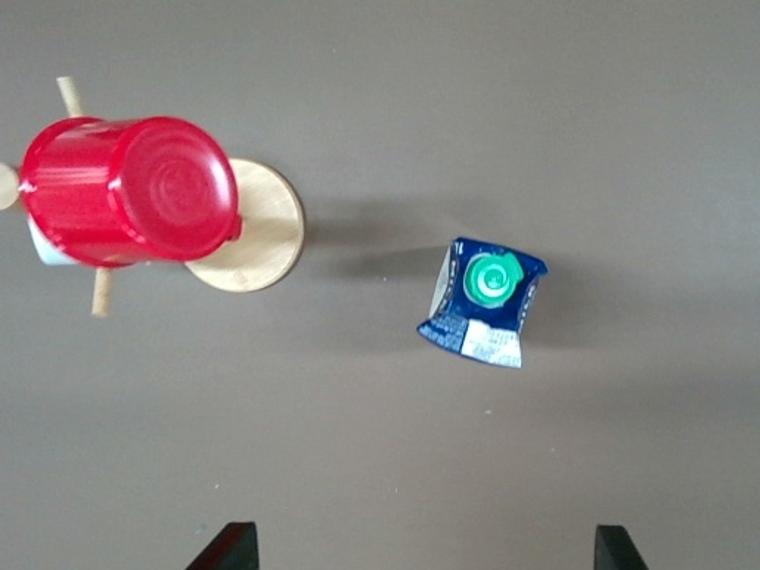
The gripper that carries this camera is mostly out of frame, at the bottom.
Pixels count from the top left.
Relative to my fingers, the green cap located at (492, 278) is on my right.
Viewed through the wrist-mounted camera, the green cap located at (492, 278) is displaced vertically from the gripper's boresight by 85mm up.
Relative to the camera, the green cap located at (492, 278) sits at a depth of 355mm.
